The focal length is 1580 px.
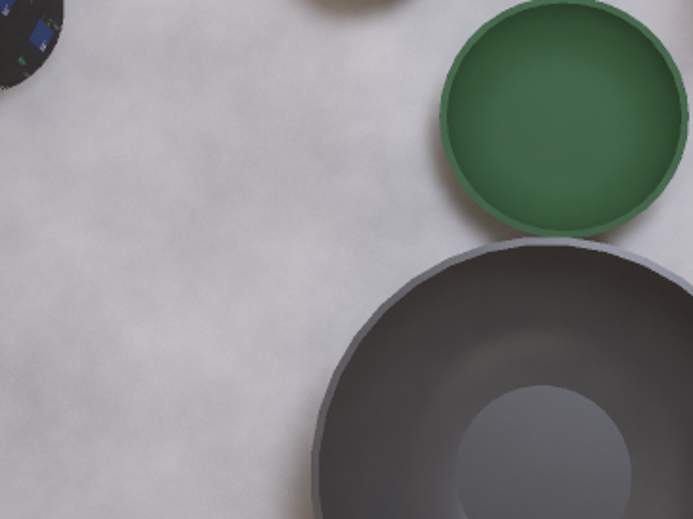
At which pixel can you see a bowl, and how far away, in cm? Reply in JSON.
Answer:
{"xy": [564, 117], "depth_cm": 66.2}

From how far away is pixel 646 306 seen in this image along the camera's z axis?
2.020ft

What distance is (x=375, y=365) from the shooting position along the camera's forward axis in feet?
2.027

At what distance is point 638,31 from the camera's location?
2.109 ft

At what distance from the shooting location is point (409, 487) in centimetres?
64.0
